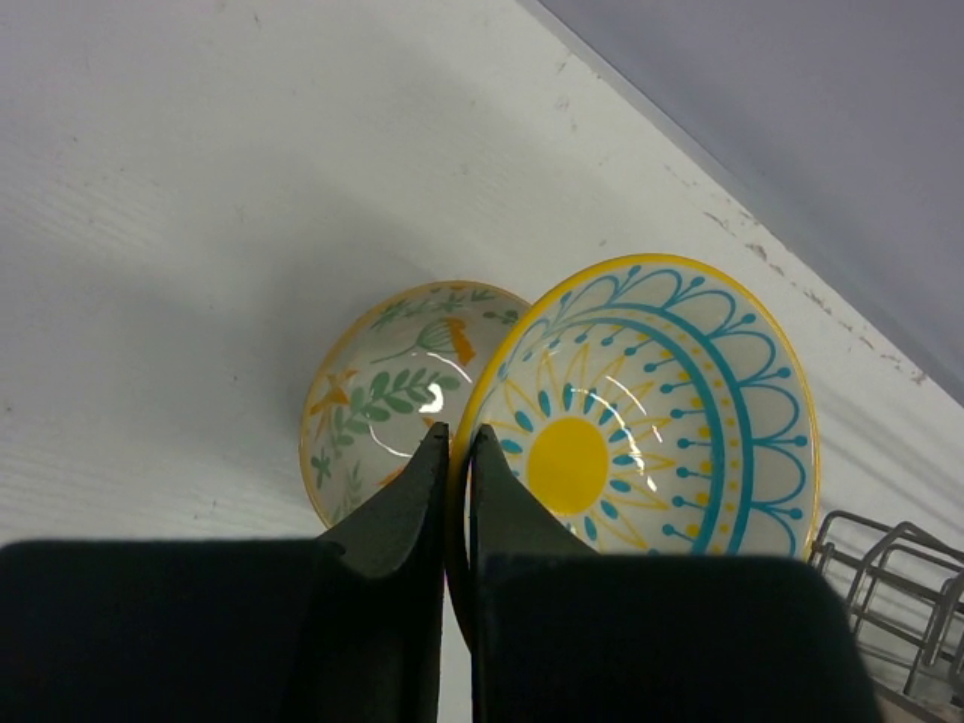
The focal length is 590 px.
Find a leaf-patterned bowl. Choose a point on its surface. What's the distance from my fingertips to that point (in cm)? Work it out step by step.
Where the fingertips would meet: pixel (459, 463), depth ≈ 14.8 cm
Leaf-patterned bowl: pixel (402, 369), depth ≈ 27.1 cm
Forward = object depth - fingertip depth = 27.1 - 14.8 = 12.3 cm
Right of the fingertips ≈ -3.3 cm
Down from the fingertips ≈ -2.3 cm
Distance = √(forward² + right² + down²) = √(12.3² + (-3.3)² + (-2.3)²) = 12.9 cm
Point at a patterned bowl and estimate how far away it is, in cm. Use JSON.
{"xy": [643, 399], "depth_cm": 19.5}
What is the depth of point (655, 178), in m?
0.33
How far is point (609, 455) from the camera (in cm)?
19.8
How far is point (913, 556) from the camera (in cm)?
50.6
